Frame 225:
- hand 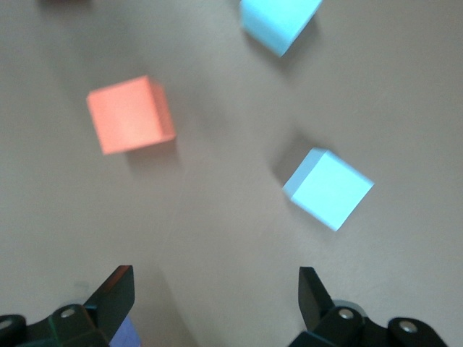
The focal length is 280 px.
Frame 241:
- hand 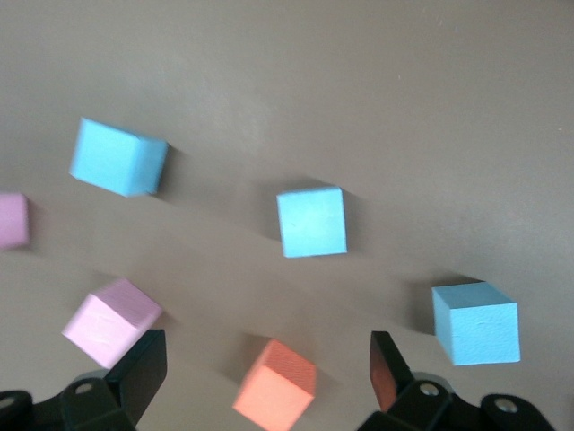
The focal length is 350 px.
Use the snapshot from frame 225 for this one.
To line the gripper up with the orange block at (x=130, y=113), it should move 9.1 centimetres left and 11.4 centimetres up.
